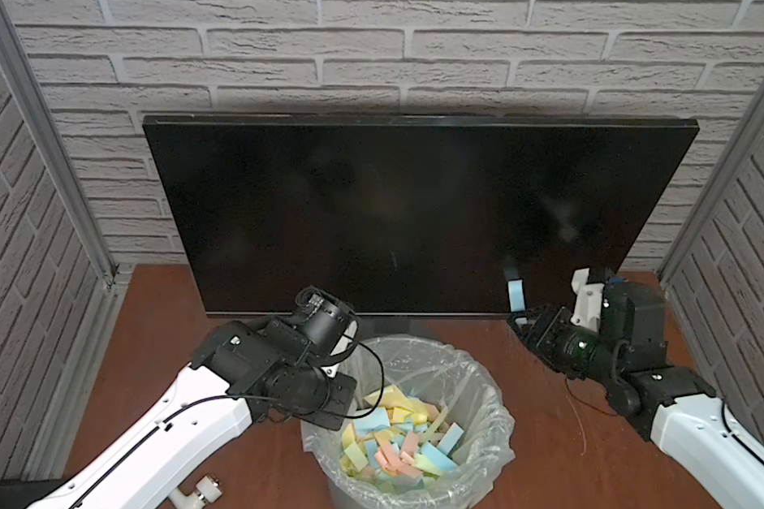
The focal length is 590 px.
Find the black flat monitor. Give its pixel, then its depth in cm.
(411, 215), 97.7 cm
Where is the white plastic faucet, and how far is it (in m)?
(188, 506), 0.896 m
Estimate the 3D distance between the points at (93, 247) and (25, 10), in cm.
43.8
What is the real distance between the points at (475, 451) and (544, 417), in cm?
36.6
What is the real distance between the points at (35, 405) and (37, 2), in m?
0.631
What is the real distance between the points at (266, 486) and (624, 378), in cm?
55.9
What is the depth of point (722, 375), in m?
1.088
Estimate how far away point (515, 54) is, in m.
0.913
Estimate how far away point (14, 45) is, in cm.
88.3
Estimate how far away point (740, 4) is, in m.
0.856
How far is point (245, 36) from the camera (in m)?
0.893
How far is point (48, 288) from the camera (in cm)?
104.8
